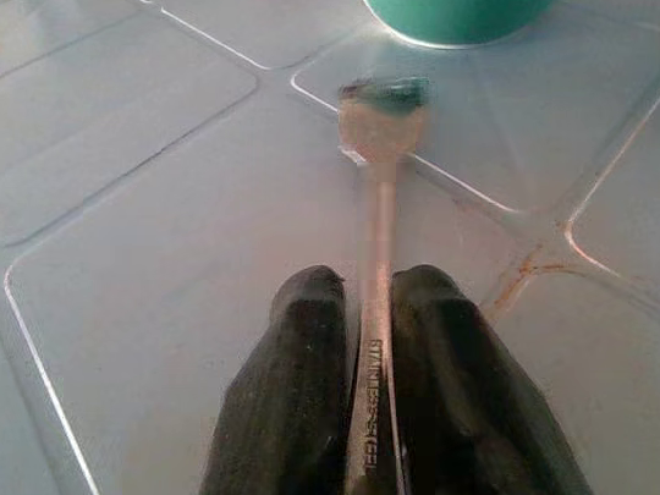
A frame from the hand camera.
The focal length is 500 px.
The spot at x=317, y=14 and the fork at x=375, y=201: distance? Answer in centimeters. No need to be exact. Spell it out.
eleven centimetres
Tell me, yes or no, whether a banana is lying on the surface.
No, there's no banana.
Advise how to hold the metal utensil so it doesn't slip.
Grip its handle firmly.
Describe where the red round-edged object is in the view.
It's green, at the top.
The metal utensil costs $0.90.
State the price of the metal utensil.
$0.90
